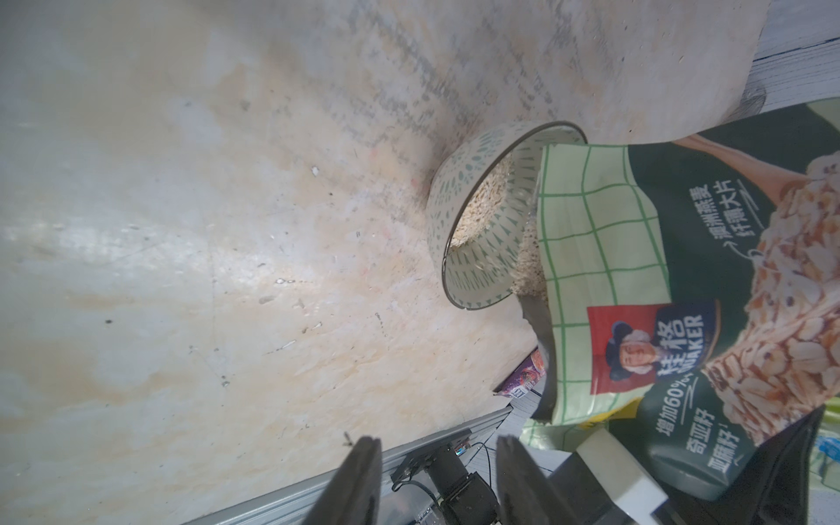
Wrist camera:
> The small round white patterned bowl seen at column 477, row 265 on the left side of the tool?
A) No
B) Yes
A
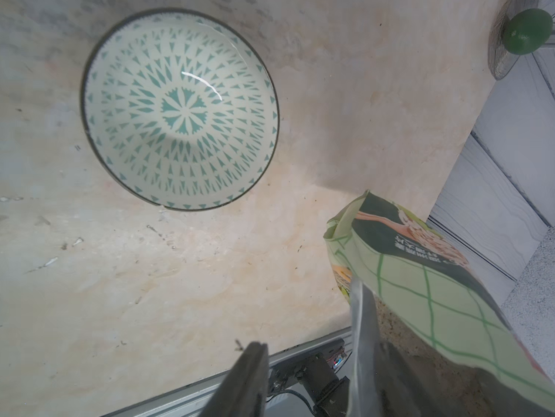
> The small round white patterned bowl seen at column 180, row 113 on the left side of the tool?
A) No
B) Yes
B
